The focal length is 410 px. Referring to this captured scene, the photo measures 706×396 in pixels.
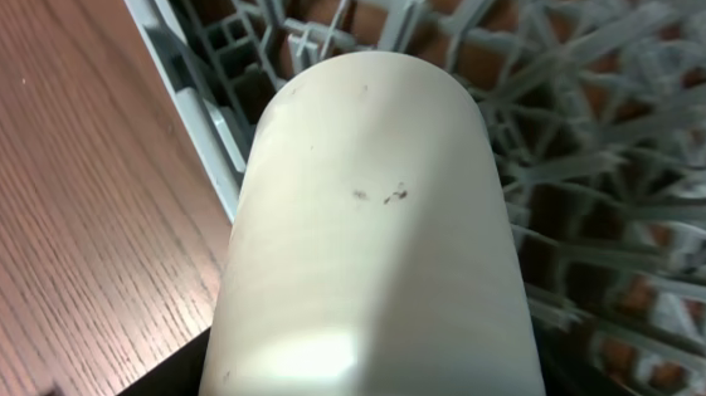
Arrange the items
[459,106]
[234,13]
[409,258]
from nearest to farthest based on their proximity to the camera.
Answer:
[409,258] → [459,106] → [234,13]

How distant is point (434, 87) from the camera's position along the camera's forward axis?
4.02 inches

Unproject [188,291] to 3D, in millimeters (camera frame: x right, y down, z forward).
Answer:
(-103, 58, 256)

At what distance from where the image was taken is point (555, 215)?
0.850 ft

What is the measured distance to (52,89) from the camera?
0.26m

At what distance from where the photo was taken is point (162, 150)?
25.9 centimetres

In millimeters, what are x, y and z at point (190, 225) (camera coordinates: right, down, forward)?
(-101, 17, 257)

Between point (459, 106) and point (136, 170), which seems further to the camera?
point (136, 170)

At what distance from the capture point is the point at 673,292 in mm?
263

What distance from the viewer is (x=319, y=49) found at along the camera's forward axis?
0.25 meters

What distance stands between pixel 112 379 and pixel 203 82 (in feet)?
0.48

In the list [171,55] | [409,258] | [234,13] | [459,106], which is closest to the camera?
[409,258]

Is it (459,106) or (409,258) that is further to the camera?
(459,106)

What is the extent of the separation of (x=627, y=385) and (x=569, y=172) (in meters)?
0.15

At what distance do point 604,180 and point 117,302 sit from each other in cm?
31.9

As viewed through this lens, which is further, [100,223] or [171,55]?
[100,223]

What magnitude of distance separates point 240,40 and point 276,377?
23.2 cm

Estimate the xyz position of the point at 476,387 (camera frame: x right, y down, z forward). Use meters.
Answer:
(0.020, 0.031, 0.066)

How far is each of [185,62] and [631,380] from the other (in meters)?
0.32

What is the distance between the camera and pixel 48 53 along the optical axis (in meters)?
0.26

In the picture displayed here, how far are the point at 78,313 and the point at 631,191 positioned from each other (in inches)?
14.19

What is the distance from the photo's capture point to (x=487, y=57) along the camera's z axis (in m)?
0.26

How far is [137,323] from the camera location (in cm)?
25.5
